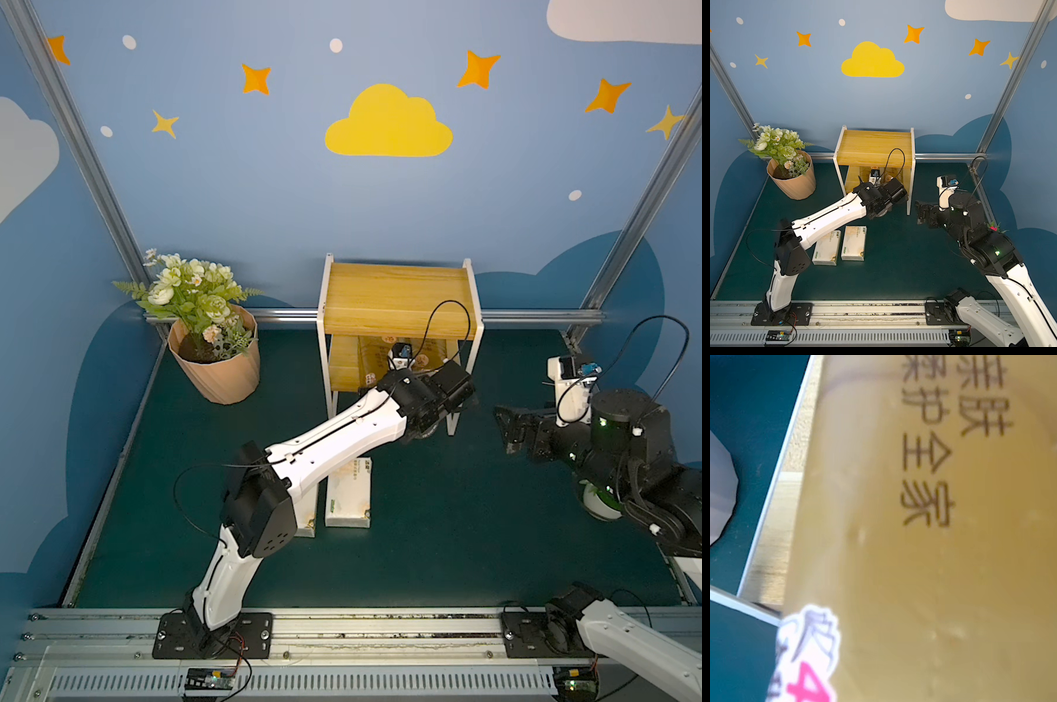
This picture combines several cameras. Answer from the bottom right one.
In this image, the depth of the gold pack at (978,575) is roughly 6 cm.
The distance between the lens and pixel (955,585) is 6 cm.
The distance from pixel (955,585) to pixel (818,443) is 4 cm.
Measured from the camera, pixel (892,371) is 8 cm away.
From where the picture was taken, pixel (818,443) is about 8 cm away.
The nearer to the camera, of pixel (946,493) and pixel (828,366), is pixel (946,493).
